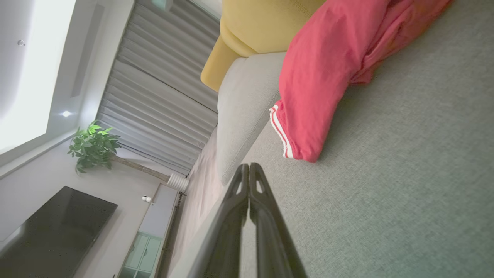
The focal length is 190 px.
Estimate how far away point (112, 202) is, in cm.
286.9
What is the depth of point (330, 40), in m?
0.20
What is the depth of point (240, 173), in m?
0.10
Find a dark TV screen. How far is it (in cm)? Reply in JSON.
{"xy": [49, 227], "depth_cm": 205.9}
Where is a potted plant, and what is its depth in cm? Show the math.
Location: (93, 145)
Edges: (82, 173), (103, 128)
Size in pixels = sqrt((103 - 82)^2 + (173 - 128)^2) = 50 px
Actual size ≈ 80.6 cm
Depth = focal length * actual size / size in pixels = 190 * 80.6 / 50 = 306.3 cm
